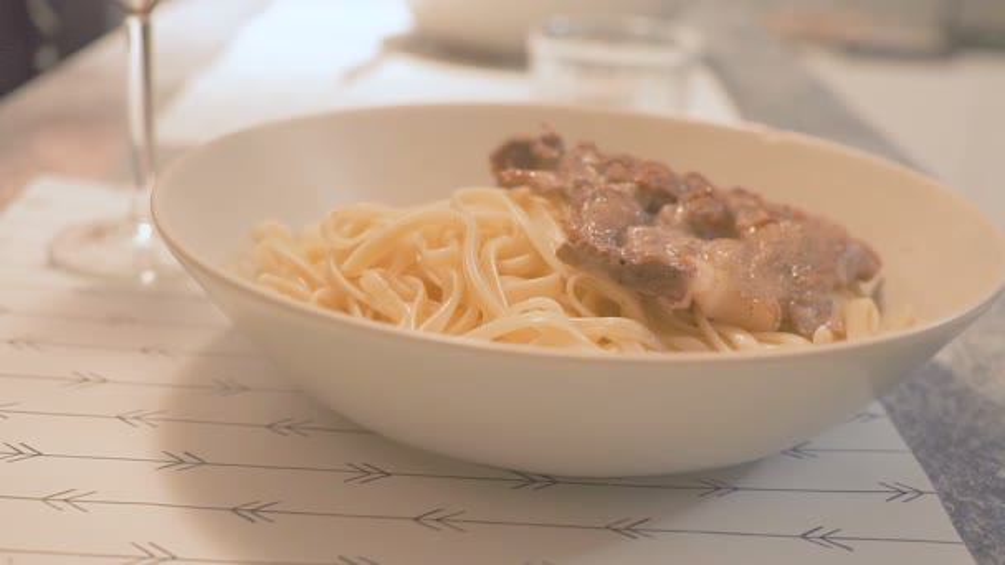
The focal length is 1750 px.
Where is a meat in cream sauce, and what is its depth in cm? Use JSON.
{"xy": [690, 238], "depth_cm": 45.2}
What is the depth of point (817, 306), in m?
0.451
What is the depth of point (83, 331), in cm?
46.5
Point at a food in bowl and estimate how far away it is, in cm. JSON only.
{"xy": [585, 261], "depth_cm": 42.7}
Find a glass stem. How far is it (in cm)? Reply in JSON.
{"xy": [141, 111], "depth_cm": 53.1}
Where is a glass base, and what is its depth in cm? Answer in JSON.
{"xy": [116, 251], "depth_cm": 52.4}
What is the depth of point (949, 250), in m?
0.466
